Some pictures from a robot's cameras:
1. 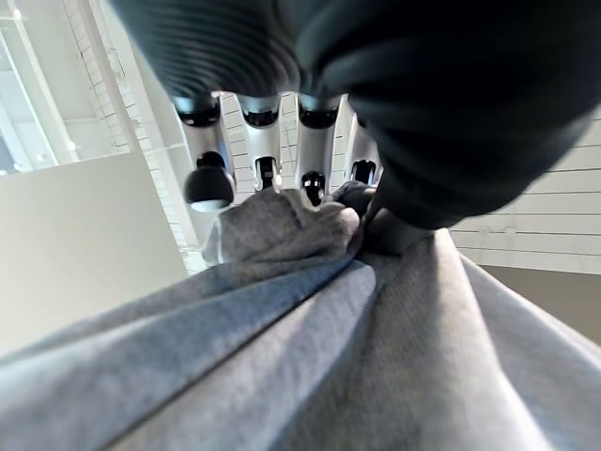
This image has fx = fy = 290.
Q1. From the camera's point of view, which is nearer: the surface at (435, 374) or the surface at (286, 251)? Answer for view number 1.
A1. The surface at (435, 374).

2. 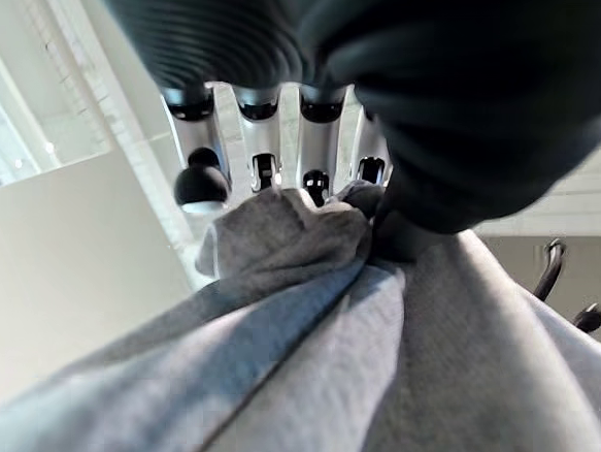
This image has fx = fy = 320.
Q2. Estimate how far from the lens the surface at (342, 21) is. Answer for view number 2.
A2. 5.6cm.

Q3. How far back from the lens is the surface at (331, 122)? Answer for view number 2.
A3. 13.2cm.

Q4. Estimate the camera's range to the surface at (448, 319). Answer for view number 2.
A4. 7.2cm.

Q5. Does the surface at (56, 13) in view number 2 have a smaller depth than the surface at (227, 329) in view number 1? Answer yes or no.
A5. No.

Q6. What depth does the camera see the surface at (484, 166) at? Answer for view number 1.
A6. 6.0cm.

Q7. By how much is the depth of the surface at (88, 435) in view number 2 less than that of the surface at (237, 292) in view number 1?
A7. 2.2cm.

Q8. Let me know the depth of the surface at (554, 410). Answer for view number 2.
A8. 5.3cm.

